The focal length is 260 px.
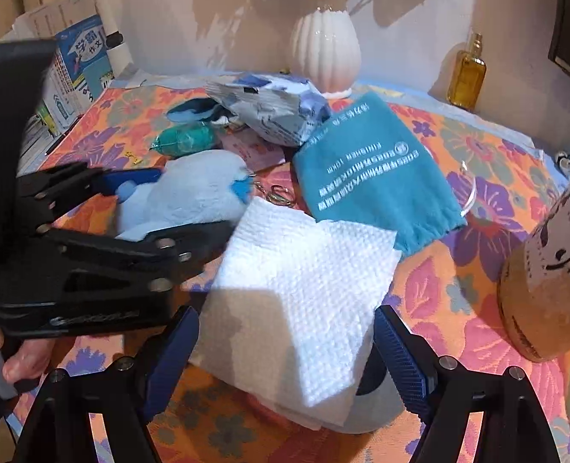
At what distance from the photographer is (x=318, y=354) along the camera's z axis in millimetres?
113

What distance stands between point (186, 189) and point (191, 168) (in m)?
0.014

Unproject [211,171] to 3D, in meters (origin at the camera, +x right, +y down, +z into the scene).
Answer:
(-0.039, -0.032, 0.136)

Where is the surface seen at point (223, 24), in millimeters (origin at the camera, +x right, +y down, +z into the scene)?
(-105, -360, 343)

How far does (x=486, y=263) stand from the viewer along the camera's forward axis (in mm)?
155

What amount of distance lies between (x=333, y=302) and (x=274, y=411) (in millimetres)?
66

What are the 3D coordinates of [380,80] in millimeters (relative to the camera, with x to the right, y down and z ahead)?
(155, -247, 357)

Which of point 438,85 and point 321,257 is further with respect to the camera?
point 438,85

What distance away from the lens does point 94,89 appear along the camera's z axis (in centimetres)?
39.2

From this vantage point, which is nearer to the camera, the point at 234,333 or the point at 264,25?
the point at 234,333

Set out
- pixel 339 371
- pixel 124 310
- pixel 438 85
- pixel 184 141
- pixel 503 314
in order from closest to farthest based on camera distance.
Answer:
pixel 124 310 < pixel 339 371 < pixel 503 314 < pixel 184 141 < pixel 438 85

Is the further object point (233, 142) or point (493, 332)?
point (233, 142)

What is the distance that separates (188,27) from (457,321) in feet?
1.855

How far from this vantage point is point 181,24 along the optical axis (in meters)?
0.349

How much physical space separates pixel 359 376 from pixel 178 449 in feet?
0.355

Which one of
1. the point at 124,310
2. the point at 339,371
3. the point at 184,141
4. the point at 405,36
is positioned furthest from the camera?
the point at 405,36

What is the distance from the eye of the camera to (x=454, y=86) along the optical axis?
0.988 feet

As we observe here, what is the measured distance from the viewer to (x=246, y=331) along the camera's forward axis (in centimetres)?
12.9

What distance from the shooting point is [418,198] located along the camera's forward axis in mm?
150

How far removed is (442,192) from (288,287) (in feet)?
0.373

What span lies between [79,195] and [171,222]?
7.3cm

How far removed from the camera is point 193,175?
0.436ft

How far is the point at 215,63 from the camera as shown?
0.412 m
